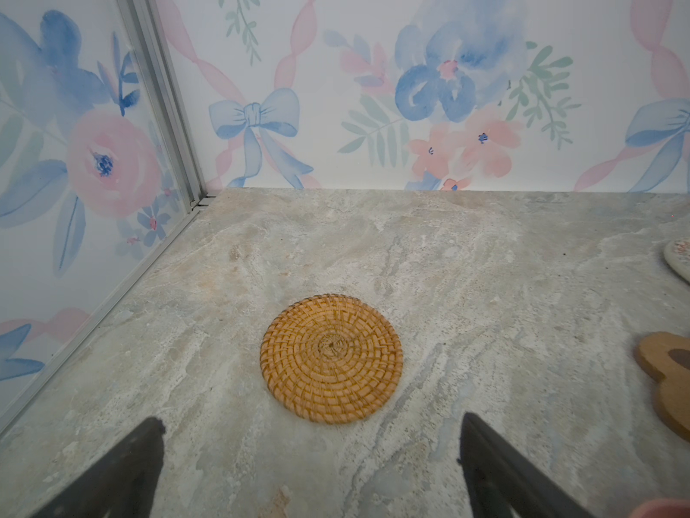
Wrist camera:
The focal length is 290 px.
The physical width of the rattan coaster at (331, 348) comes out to 101 mm.
